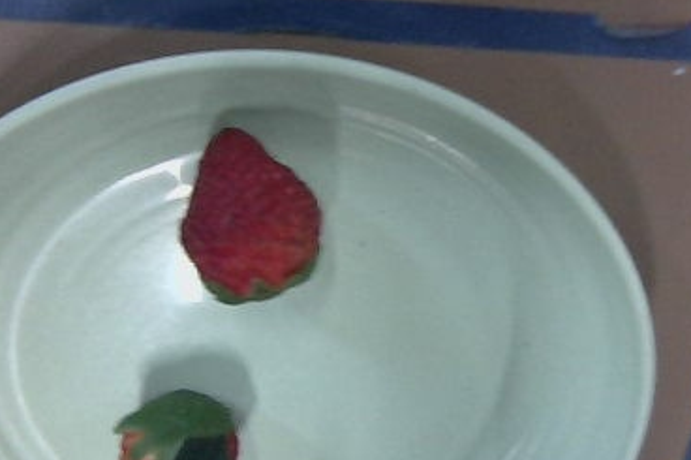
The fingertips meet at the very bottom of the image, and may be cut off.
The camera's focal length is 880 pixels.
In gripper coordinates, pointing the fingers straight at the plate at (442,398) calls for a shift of 10 mm left and 24 mm down.
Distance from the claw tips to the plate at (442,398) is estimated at 88 mm.
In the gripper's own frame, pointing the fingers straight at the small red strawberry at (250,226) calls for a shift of 51 mm left and 34 mm up.
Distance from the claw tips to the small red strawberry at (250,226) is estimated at 71 mm.
